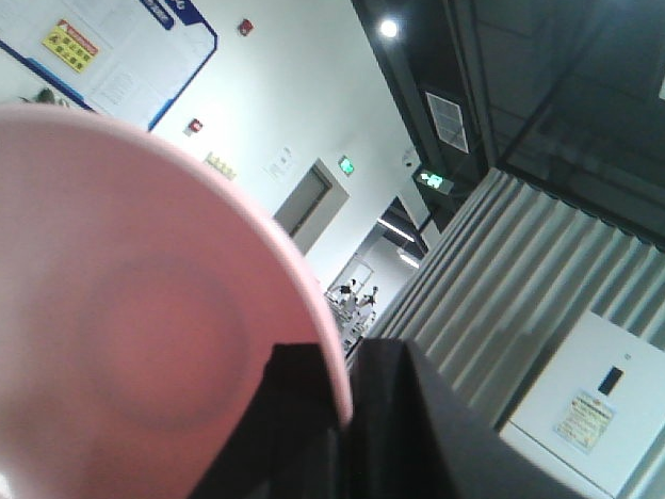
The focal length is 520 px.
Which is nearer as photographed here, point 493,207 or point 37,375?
point 37,375

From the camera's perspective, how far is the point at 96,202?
14.2 cm

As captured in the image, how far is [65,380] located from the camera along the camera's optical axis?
16.4 centimetres

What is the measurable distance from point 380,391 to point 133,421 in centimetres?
10.0

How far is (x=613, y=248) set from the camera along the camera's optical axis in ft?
11.683

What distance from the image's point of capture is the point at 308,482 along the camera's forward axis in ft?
0.258

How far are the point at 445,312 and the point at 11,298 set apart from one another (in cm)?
391.2

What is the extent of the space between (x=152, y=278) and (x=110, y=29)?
3435mm

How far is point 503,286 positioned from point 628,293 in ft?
2.543

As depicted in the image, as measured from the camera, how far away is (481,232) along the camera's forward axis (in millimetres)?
4015

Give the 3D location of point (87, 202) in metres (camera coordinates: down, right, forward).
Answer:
(-0.013, -0.066, 0.142)

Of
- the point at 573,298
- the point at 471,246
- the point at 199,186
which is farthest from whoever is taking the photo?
the point at 471,246

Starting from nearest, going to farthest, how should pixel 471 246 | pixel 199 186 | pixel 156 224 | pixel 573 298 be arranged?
pixel 199 186, pixel 156 224, pixel 573 298, pixel 471 246

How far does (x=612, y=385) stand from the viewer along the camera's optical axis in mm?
2655

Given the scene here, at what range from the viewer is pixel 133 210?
0.145 meters

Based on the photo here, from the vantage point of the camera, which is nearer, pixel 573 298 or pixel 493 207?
pixel 573 298

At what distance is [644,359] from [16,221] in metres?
3.024

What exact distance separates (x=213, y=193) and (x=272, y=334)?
0.160ft

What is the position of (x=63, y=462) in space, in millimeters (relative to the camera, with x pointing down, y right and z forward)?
(63, -80, 159)

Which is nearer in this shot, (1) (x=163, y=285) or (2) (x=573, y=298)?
(1) (x=163, y=285)

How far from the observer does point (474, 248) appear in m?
3.993

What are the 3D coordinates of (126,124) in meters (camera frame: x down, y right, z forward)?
(-0.026, -0.042, 0.108)

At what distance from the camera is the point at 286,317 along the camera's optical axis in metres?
0.141
